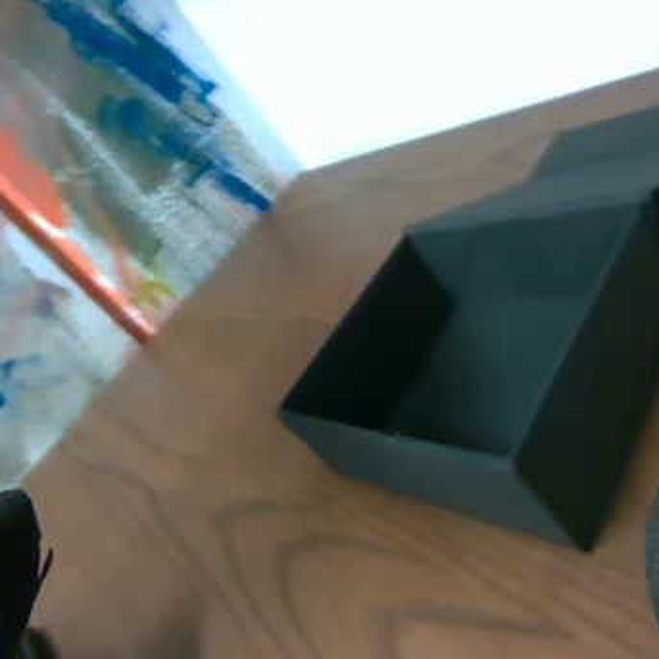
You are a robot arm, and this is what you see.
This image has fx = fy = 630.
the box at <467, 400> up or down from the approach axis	down
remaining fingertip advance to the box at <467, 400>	298 mm
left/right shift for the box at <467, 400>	92 mm to the right
